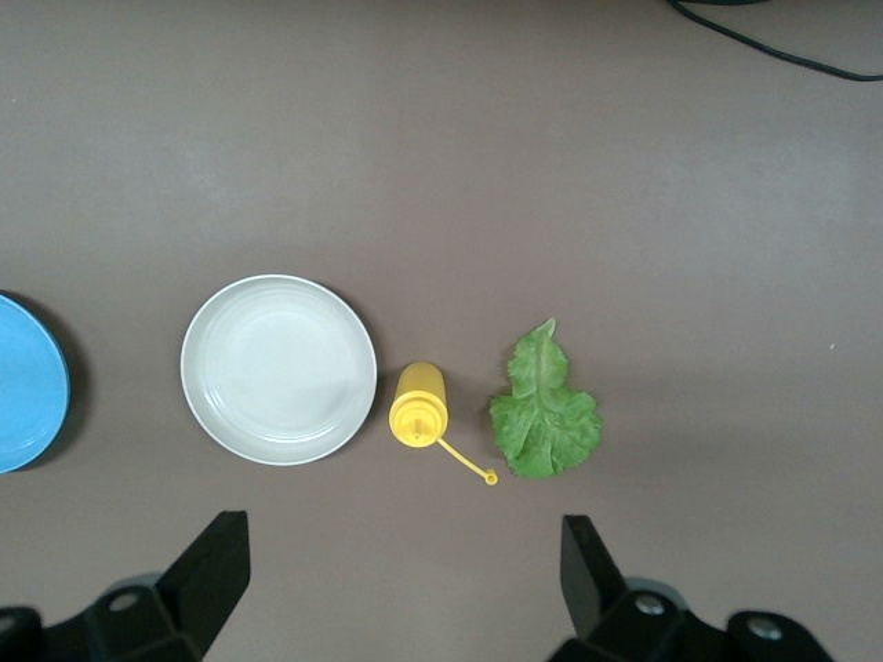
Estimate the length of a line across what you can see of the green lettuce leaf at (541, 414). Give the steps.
Real size ~ 13.7 cm
Opposite edges: (513, 357), (568, 467)
Size in the image = sqrt((568 - 513)**2 + (467 - 357)**2) = 123 px
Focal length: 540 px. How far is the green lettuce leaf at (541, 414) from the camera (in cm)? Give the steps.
Depth = focal length * real size / size in the image = 540 * 13.7 / 123 = 60.1 cm
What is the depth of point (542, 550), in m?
0.602
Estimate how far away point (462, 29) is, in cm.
52.2
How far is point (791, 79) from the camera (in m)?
0.536
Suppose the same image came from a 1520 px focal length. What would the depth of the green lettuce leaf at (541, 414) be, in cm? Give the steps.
Depth = focal length * real size / size in the image = 1520 * 13.7 / 123 = 169.3 cm
